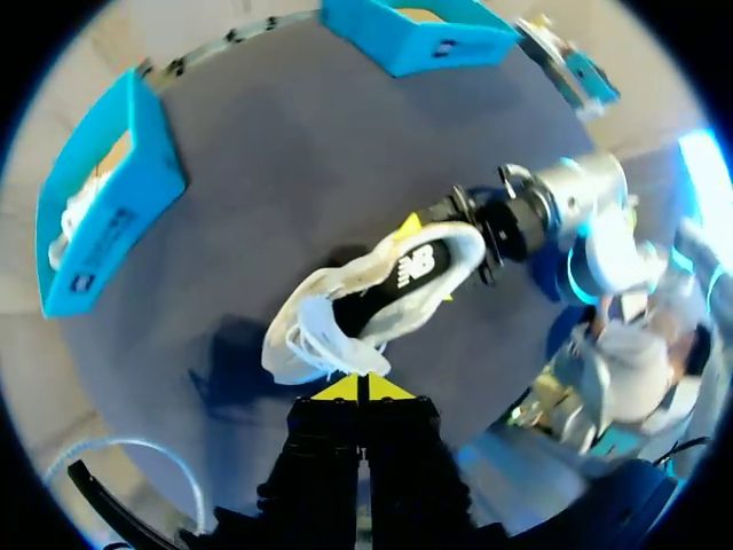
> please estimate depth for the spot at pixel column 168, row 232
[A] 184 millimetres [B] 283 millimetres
[B]
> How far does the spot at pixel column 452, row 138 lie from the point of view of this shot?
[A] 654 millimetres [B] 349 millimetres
[B]
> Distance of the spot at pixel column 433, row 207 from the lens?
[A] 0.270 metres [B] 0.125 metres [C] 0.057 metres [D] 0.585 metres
[A]
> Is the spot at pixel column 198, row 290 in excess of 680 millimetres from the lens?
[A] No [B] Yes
[A]
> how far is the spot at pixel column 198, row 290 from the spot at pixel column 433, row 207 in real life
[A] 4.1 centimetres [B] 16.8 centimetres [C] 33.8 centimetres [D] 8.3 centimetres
[C]
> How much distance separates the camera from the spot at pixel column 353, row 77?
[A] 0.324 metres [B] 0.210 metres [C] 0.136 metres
[A]
